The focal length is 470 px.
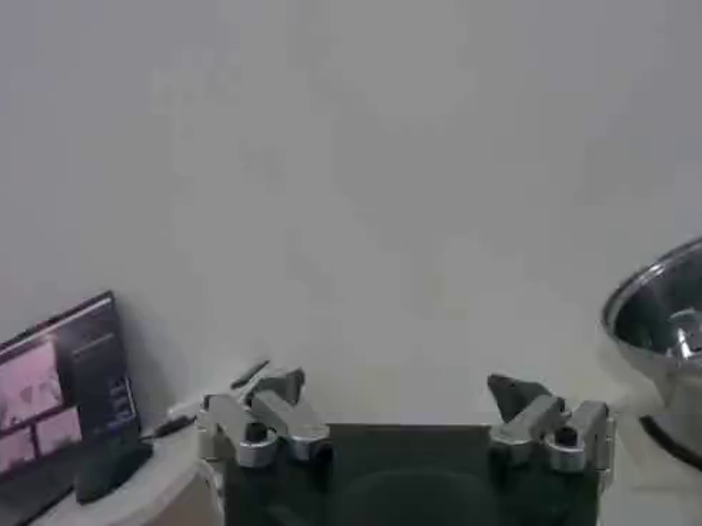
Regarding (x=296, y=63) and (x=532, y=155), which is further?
(x=296, y=63)

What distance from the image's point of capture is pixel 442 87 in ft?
2.21

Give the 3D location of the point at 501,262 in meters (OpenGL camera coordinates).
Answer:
(0.219, 0.001, -0.675)

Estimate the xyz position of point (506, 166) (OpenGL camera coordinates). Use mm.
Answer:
(222, 137, -660)

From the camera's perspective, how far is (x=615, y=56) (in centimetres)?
60.3

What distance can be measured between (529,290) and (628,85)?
0.30 metres

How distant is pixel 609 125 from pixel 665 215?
142 millimetres

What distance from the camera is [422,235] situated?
704 millimetres

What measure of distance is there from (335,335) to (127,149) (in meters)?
0.48

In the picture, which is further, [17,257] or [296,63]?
[17,257]

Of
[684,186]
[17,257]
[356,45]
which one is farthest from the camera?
[17,257]

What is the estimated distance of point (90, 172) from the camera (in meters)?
0.86

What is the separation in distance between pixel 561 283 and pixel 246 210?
499 mm

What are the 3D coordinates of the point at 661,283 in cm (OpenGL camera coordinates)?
(27.1, -1.8, -39.4)

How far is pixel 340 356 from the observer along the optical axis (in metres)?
0.76

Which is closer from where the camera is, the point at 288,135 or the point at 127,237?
the point at 288,135

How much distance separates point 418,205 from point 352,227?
0.11 meters

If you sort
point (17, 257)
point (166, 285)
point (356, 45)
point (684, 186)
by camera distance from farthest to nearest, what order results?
1. point (17, 257)
2. point (166, 285)
3. point (356, 45)
4. point (684, 186)

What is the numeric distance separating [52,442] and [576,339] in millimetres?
900

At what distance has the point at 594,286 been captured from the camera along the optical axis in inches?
25.23

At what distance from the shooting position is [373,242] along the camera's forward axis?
0.73 m

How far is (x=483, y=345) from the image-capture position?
69.3 centimetres

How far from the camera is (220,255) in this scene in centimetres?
80.5
